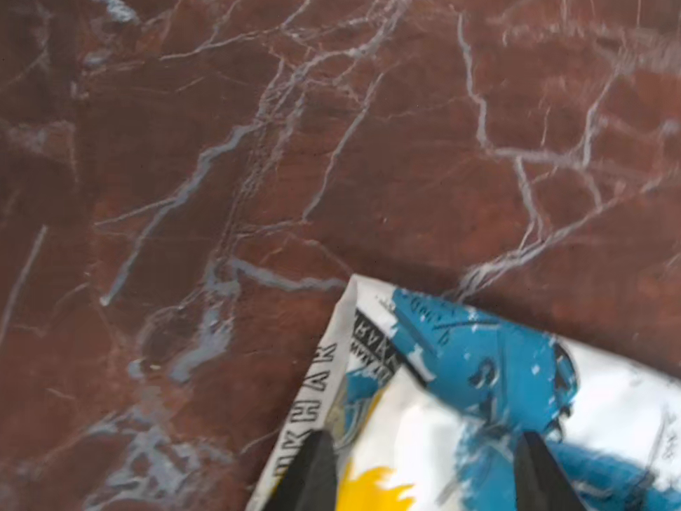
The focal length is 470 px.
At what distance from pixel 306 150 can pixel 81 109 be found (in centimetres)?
7.2

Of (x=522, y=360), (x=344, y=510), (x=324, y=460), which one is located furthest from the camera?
(x=522, y=360)

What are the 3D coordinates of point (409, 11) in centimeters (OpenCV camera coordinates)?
(2.8, -9.1, 17.7)

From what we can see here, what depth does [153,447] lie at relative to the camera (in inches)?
6.47

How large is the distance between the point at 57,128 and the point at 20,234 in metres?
0.032

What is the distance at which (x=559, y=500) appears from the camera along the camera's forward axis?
74 millimetres

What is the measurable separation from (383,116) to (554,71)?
7.7 centimetres

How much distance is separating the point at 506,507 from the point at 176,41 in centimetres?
17.3

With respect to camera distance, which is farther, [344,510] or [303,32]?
[303,32]

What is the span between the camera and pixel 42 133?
167 millimetres

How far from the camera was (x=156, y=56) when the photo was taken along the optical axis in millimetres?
170

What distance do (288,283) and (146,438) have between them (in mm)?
58

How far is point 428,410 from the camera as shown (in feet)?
0.465

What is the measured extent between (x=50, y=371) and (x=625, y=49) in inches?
9.44

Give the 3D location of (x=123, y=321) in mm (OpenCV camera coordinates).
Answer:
(-64, 18, 166)

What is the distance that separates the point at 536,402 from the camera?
0.519 feet

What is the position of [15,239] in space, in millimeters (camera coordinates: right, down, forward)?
(-95, -6, 165)

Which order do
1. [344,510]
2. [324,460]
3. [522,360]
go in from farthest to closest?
[522,360] > [344,510] > [324,460]

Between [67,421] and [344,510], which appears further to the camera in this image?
[67,421]

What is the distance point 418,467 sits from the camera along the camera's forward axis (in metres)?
0.135

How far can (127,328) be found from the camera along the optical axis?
16.6cm

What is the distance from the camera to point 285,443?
0.522 ft

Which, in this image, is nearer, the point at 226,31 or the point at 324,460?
the point at 324,460
